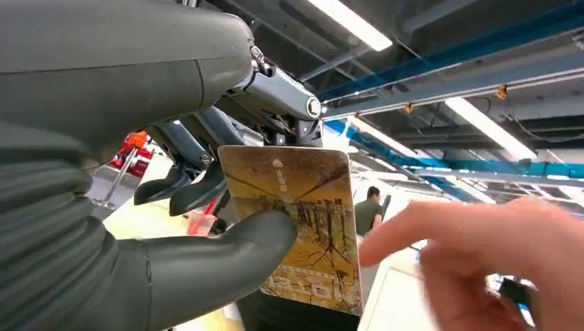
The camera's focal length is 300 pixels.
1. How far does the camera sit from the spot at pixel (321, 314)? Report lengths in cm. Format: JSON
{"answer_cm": 54.1}
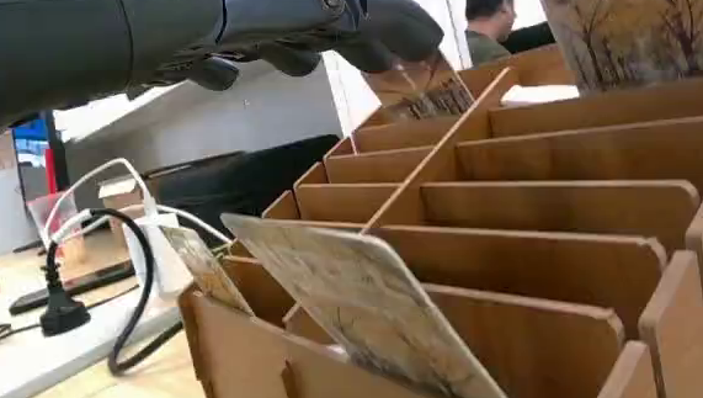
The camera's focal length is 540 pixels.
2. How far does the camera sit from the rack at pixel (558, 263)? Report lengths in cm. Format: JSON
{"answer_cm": 14.3}
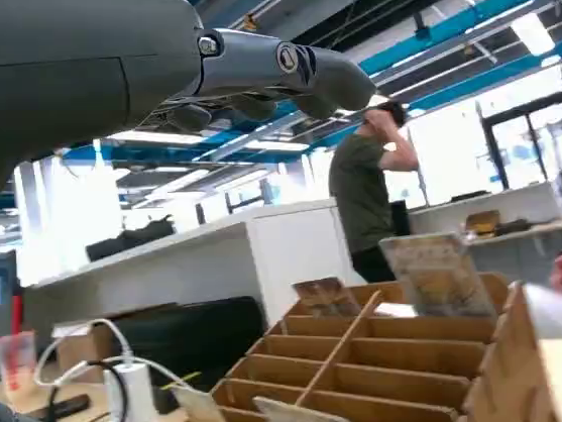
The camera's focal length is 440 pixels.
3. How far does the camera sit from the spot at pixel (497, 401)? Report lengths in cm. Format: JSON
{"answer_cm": 23.1}
